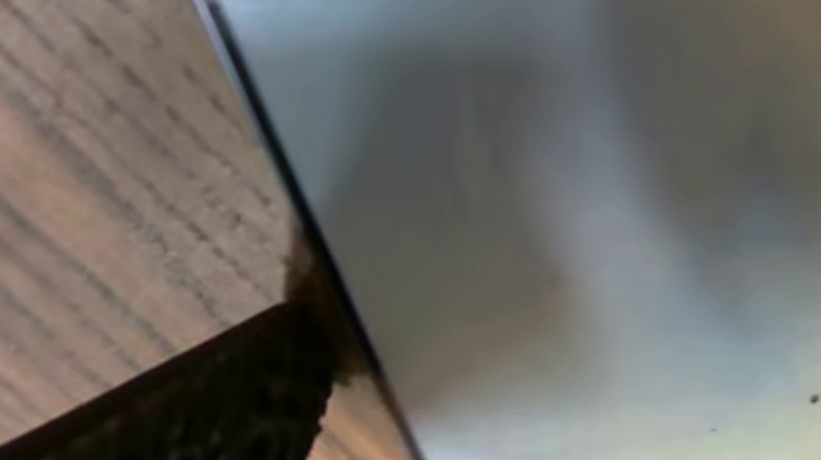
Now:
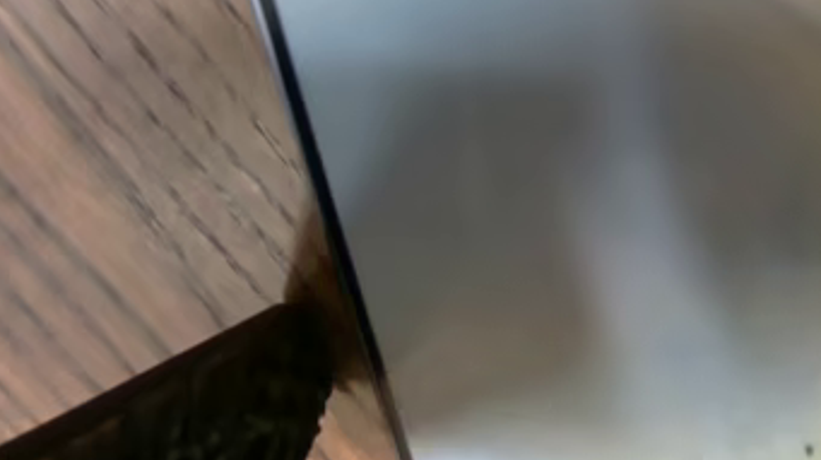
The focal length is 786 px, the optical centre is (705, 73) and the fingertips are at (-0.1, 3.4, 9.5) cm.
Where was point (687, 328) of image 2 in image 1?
[668, 294]
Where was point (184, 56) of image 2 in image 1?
[135, 40]
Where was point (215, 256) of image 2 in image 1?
[198, 244]
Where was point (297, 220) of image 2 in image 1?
[273, 201]
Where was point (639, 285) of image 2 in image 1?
[613, 252]
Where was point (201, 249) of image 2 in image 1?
[182, 238]
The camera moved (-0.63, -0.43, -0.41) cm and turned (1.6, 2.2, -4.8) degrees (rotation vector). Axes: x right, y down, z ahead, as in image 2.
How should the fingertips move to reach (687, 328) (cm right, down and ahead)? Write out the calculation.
Same point in image 1: (668, 294)
Lens distortion: small
With the camera's turn undone = (668, 294) rotated by (-1.6, -2.2, 4.8) degrees = (618, 313)
Shift in x = 618 − 687 = -69 px
Pixels from centre = 618 − 705 = -87 px
Depth = (focal length × move right − pixels from centre × move ahead) ÷ shift = (786 × (-0.63) − (-87) × (-0.41)) ÷ (-69) = (-495.18 − 35.67) ÷ (-69) = -530.85 ÷ (-69) = 7.7 cm
Right of the camera = (x − centre x) × depth ÷ focal length = (687 − 705) × 7.7 ÷ 786 = -0.2 cm
Down from the camera = (y − centre y) × depth ÷ focal length = (328 − 73) × 7.7 ÷ 786 = 2.5 cm
Offset = (right, down, depth) − fingertips = (-0.2, 2.5, 7.7) − (-0.1, 3.4, 9.5) = (-0.1, -0.9, -1.8) cm
Between the fingers? maybe
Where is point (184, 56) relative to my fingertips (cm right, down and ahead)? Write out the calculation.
Same point in image 1: (135, 40)
Lens distortion: small
With the camera's turn undone = (135, 40) rotated by (-1.6, -2.2, 4.8) degrees = (93, 11)
Shift in x = 93 − 184 = -91 px
Pixels from centre = 93 − 705 = -612 px
Depth = (focal length × move right − pixels from centre × move ahead) ÷ shift = (786 × (-0.63) − (-612) × (-0.41)) ÷ (-91) = (-495.18 − 250.92) ÷ (-91) = -746.1 ÷ (-91) = 8.2 cm
Right of the camera = (x − centre x) × depth ÷ focal length = (184 − 705) × 8.2 ÷ 786 = -5.4 cm
Down from the camera = (y − centre y) × depth ÷ focal length = (56 − 73) × 8.2 ÷ 786 = -0.2 cm
Offset = (right, down, depth) − fingertips = (-5.4, -0.2, 8.2) − (-0.1, 3.4, 9.5) = (-5.3, -3.6, -1.3) cm
Between the fingers? no
